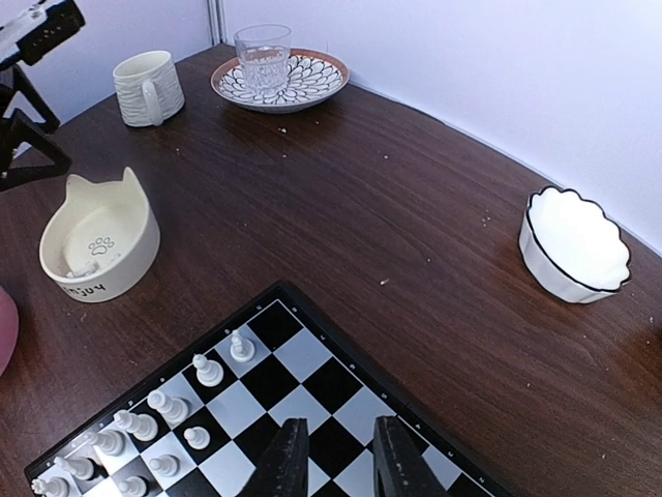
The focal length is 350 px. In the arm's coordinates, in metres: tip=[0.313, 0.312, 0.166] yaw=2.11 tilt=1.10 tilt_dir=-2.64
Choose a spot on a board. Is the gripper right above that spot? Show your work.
Board: at (306, 372)
Spot straight below the gripper: (331, 464)
Error right in the picture ≈ -0.017 m
Error up in the picture ≈ 0.067 m
Picture right, in the arm's axes = (cos(yaw), sin(yaw)) = (cos(2.11), sin(2.11)) = (-0.513, 0.858)
Picture up, in the arm's axes = (-sin(yaw), cos(yaw)) = (-0.858, -0.513)
Move = error right * picture right + error up * picture up = -0.017 * (-0.513, 0.858) + 0.067 * (-0.858, -0.513) = (-0.049, -0.049) m
New position = tip + move = (0.313, 0.312) + (-0.049, -0.049) = (0.264, 0.263) m
Length of the move = sqrt((-0.049)^2 + (-0.049)^2) = 0.069 m
Lined up (within 0.02 m)? 0.069 >= 0.02, so no
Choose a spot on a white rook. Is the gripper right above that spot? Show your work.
White rook: at (141, 425)
Spot straight below the gripper: (331, 464)
Error right in the picture ≈ -0.129 m
Error up in the picture ≈ 0.013 m
Picture right, in the arm's axes = (cos(yaw), sin(yaw)) = (cos(2.11), sin(2.11)) = (-0.513, 0.858)
Picture up, in the arm's axes = (-sin(yaw), cos(yaw)) = (-0.858, -0.513)
Move = error right * picture right + error up * picture up = -0.129 * (-0.513, 0.858) + 0.013 * (-0.858, -0.513) = (0.055, -0.117) m
New position = tip + move = (0.313, 0.312) + (0.055, -0.117) = (0.368, 0.195) m
Length of the move = sqrt(0.055^2 + (-0.117)^2) = 0.129 m
Lined up (within 0.02 m)? 0.129 >= 0.02, so no
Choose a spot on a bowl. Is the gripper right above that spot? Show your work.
Bowl: at (575, 254)
Spot straight below the gripper: (331, 464)
Error right in the picture ≈ 0.275 m
Error up in the picture ≈ 0.185 m
Picture right, in the arm's axes = (cos(yaw), sin(yaw)) = (cos(2.11), sin(2.11)) = (-0.513, 0.858)
Picture up, in the arm's axes = (-sin(yaw), cos(yaw)) = (-0.858, -0.513)
Move = error right * picture right + error up * picture up = 0.275 * (-0.513, 0.858) + 0.185 * (-0.858, -0.513) = (-0.300, 0.141) m
New position = tip + move = (0.313, 0.312) + (-0.300, 0.141) = (0.013, 0.453) m
Length of the move = sqrt((-0.300)^2 + 0.141^2) = 0.331 m
Lined up (within 0.02 m)? 0.331 >= 0.02, so no
